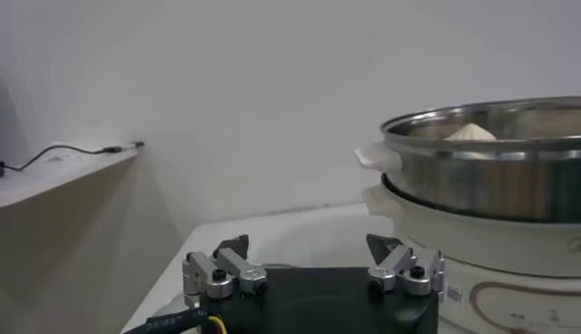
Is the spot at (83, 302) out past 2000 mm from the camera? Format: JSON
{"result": false}

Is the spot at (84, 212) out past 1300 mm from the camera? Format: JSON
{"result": false}

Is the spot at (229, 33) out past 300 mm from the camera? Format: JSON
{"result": true}

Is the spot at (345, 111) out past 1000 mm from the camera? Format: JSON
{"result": false}

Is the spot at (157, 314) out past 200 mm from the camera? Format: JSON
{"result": true}

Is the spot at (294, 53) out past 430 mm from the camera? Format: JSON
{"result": true}

